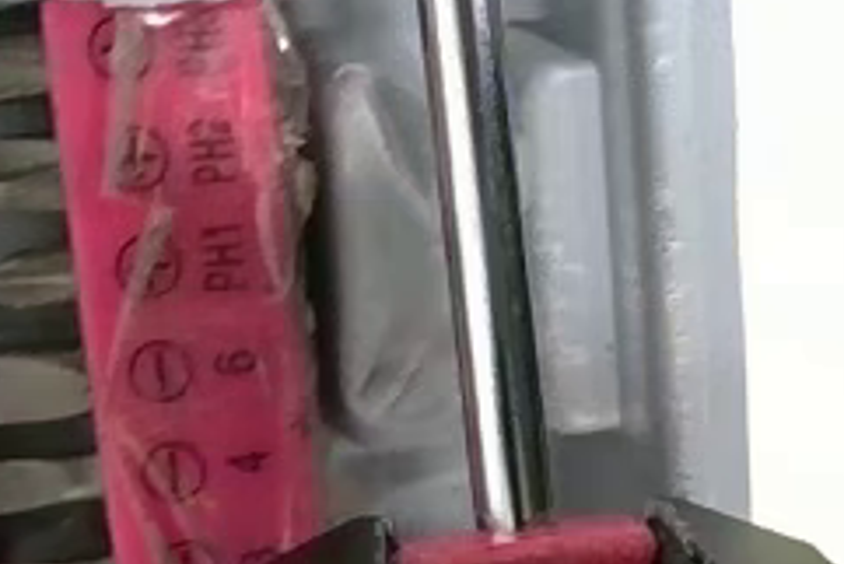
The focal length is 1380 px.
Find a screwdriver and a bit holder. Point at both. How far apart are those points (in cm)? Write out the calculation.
Screwdriver: pixel (453, 138), depth: about 10.0 cm
Bit holder: pixel (166, 296), depth: about 10.3 cm
Difference across the image: about 2.4 cm
Depth difference = 10.3 - 10.0 = 0.3 cm
Total distance = sqrt(difference across the image^2 + depth difference^2) = sqrt(2.4^2 + 0.3^2) = 2.4 cm
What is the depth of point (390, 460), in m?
0.113
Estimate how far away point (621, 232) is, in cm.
11.5
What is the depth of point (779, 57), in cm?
12.4
